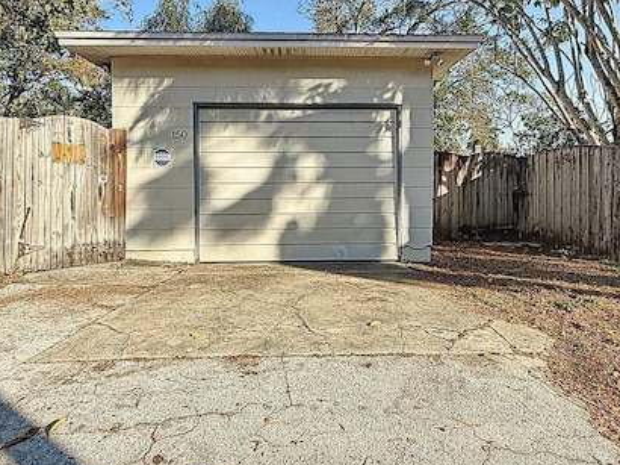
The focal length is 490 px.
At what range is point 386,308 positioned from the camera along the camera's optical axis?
4.43m

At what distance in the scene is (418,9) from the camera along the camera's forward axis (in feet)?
49.5

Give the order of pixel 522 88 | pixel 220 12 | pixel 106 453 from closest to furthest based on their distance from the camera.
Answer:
1. pixel 106 453
2. pixel 220 12
3. pixel 522 88

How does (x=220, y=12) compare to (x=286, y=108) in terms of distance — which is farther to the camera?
(x=220, y=12)

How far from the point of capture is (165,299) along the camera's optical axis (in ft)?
15.4

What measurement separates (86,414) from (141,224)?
461 centimetres

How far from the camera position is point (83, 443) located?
2.19m

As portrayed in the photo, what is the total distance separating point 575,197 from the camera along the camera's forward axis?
7.82m

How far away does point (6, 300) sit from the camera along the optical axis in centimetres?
464

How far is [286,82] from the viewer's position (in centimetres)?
672

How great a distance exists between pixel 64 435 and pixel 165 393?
0.55m

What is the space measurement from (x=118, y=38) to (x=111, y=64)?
638 mm

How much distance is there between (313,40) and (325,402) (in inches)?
193

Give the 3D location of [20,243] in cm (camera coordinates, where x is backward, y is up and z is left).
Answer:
(-566, -11, 335)

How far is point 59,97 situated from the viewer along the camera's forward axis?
1492 cm

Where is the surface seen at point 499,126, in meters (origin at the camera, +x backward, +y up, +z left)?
(-23.34, 5.09, -9.06)

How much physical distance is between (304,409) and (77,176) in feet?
15.9

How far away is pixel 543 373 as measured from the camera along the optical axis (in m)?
3.02

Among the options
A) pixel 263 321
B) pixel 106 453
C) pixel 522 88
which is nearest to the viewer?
pixel 106 453

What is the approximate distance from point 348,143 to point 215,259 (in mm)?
2493

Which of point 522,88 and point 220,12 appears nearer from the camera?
point 220,12

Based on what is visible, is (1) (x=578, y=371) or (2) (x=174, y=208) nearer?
(1) (x=578, y=371)

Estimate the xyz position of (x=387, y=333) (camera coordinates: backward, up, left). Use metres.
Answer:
(-3.68, -0.75, -0.58)
